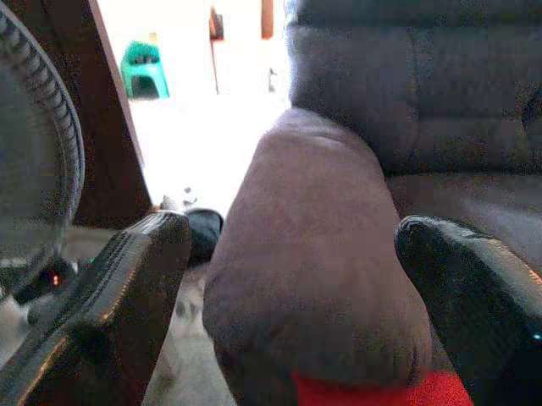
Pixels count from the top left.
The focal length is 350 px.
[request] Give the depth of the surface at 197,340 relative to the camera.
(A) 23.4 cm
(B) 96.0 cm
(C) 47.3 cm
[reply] B
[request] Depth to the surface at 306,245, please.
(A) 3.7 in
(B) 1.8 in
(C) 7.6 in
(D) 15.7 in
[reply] D
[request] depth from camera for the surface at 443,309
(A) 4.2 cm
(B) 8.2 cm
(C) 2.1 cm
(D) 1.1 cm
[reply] B
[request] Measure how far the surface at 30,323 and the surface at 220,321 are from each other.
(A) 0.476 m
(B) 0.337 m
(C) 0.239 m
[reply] B
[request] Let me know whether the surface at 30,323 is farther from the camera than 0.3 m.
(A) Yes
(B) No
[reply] A
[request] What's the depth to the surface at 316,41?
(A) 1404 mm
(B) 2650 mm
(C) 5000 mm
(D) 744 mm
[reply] D
